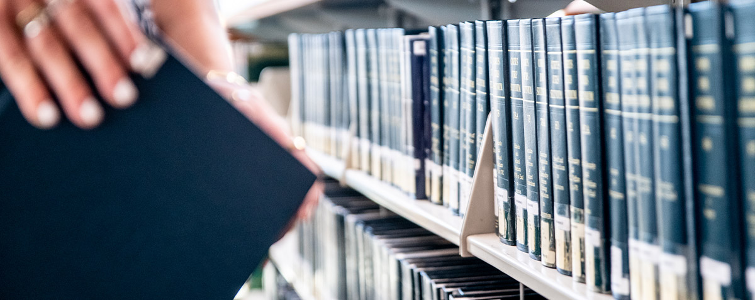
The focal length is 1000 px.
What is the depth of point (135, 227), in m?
0.919
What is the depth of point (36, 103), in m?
0.806
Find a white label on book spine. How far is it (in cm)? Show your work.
Position in the image: (618, 273)
Opposite edges: (614, 246), (620, 294)
Apparent span = sqrt((620 - 614)^2 + (294 - 246)^2) = 48 px
Real span: about 4.5 cm
Distance = focal length * real span / apparent span = 1000 * 4.5 / 48 = 93.8 cm
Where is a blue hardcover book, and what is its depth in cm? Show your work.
Position in the image: (592, 151)
Opposite edges: (586, 14), (599, 292)
Apparent span = sqrt((599 - 586)^2 + (292 - 14)^2) = 278 px
Real span: about 26.1 cm
Distance = focal length * real span / apparent span = 1000 * 26.1 / 278 = 93.9 cm
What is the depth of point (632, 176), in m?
0.881
